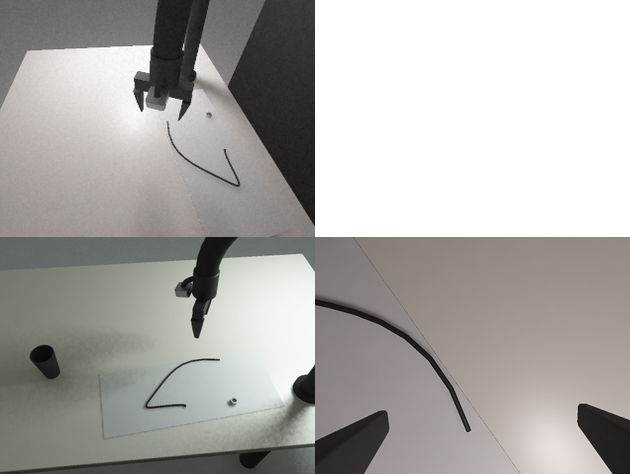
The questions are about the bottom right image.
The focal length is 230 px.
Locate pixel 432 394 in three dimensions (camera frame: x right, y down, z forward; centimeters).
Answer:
(-4.3, 4.2, 24.6)

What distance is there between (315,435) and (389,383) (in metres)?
0.111

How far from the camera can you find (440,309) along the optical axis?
0.226 metres

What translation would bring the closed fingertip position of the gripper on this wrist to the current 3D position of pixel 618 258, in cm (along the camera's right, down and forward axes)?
(13.4, -12.4, 9.6)

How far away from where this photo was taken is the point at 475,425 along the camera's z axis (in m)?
0.254

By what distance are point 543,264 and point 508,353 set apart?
0.303ft

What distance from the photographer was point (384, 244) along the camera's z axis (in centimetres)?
21.3

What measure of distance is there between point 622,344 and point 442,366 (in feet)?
0.618

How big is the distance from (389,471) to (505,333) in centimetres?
21.2

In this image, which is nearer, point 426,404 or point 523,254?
point 523,254

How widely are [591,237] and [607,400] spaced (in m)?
0.168

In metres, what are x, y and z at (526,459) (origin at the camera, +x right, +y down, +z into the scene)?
(0.064, 0.123, 0.267)

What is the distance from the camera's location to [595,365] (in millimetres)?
239

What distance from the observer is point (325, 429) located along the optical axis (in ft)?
0.844

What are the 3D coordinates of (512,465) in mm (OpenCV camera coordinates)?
(47, 130, 267)

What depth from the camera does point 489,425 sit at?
0.256 meters

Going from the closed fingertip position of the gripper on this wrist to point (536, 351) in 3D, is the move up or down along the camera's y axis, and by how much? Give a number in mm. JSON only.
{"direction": "up", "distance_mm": 36}

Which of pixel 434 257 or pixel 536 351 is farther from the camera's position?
pixel 536 351

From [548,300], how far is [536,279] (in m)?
0.024

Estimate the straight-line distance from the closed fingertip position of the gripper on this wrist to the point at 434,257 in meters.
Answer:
0.164

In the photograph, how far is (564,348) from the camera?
0.770ft

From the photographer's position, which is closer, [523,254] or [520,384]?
[523,254]

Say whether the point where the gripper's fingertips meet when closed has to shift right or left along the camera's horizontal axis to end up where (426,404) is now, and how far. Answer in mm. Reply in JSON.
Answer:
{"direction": "left", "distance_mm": 56}

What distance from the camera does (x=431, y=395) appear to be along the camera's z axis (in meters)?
0.246

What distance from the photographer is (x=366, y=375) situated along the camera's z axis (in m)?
0.241
